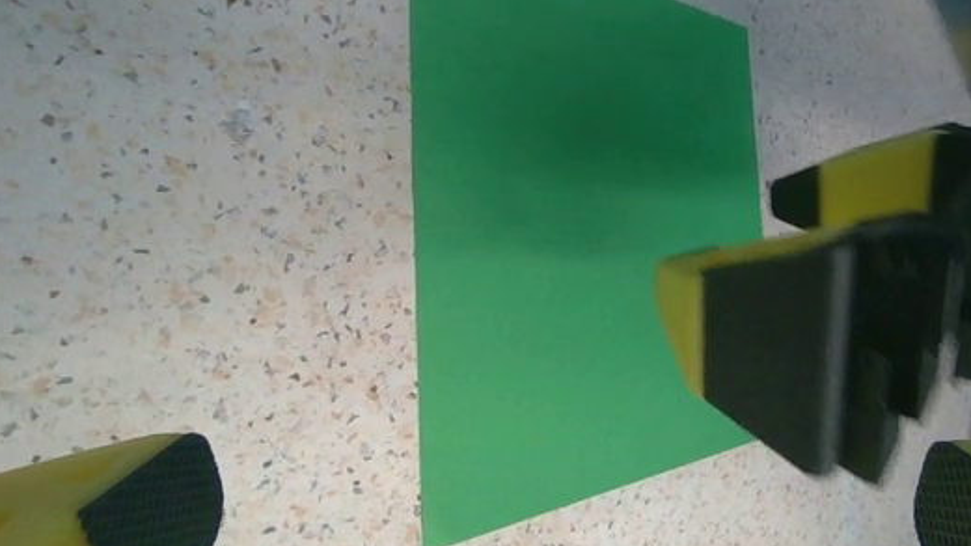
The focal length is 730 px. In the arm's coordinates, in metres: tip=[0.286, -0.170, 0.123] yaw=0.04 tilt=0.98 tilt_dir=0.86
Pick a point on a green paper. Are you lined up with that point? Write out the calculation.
Green paper: at (586, 107)
Where the gripper would land if lowered straight down: (227, 410)
Gap right in the image ≈ 0.122 m
Gap up in the image ≈ 0.102 m
Image right, in the arm's axes = (cos(yaw), sin(yaw)) = (cos(0.04), sin(0.04)) = (0.999, 0.040)
Image up, in the arm's axes = (-sin(yaw), cos(yaw)) = (-0.040, 0.999)
Move = gap right · image right + gap up · image up = 0.122 · (0.999, 0.040) + 0.102 · (-0.040, 0.999) = (0.118, 0.107) m
Target = tip + move = (0.286, -0.170) + (0.118, 0.107) = (0.404, -0.063) m
Distance to move = √(0.118² + 0.107²) = 0.159 m
Lined up (within 0.02 m)? 0.159 ≥ 0.02, so no
